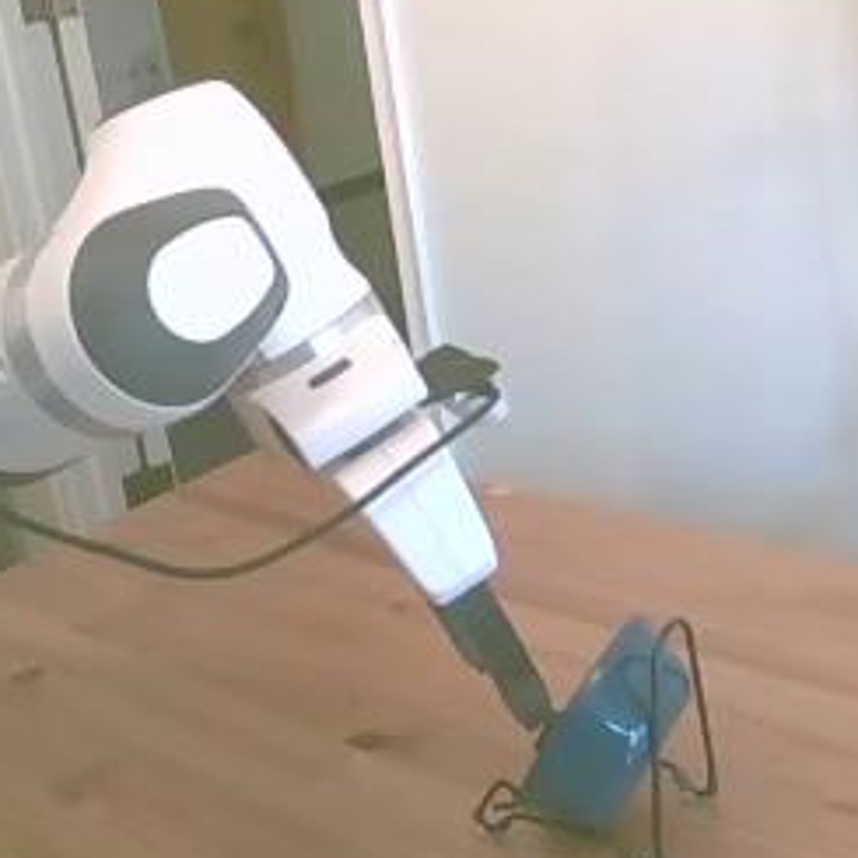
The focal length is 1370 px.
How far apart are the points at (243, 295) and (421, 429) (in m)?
0.098
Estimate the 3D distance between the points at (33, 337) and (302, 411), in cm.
12.1
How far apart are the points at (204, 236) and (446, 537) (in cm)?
16.7
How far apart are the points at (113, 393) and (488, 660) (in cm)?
22.8
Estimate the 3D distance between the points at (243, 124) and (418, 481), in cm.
18.4
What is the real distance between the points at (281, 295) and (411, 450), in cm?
8.9
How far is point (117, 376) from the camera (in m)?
0.548
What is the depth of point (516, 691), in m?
0.667
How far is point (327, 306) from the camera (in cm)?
64.3
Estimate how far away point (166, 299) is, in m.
0.557
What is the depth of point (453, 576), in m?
0.602
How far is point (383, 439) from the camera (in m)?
0.609
